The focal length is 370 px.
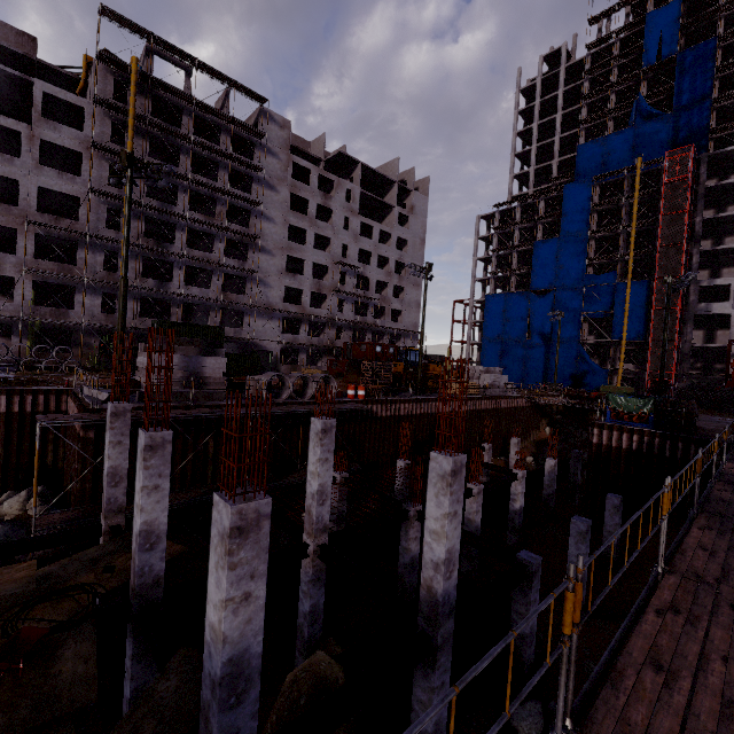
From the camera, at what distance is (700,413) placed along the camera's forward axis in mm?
33844

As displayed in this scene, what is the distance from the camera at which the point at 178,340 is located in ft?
69.7

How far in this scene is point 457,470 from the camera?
8367 millimetres

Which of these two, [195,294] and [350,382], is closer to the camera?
[350,382]

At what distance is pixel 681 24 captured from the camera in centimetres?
5047

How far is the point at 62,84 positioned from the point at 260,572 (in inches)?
2086

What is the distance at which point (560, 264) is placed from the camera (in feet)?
186

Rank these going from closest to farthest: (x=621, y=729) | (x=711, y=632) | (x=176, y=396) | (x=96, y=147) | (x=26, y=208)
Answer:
(x=621, y=729) < (x=711, y=632) < (x=176, y=396) < (x=26, y=208) < (x=96, y=147)

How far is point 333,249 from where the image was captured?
52375 millimetres

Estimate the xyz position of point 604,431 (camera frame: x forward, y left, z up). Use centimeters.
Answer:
(2214, -1436, -391)

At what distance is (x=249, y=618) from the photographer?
16.8ft

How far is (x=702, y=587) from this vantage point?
514 cm

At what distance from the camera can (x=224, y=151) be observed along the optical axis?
39.9m

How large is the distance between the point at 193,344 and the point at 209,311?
23116mm

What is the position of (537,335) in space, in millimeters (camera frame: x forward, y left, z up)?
(58594, -27191, 5035)

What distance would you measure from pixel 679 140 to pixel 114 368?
2772 inches

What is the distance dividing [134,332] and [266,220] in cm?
2012

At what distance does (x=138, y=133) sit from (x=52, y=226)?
12.8 meters

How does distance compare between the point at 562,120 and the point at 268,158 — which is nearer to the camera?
the point at 268,158

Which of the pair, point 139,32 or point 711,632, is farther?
point 139,32

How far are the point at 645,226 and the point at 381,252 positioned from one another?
128 ft

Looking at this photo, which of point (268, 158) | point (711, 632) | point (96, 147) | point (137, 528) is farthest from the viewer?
point (268, 158)

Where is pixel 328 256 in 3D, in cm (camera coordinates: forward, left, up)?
(5194, 544, 1566)
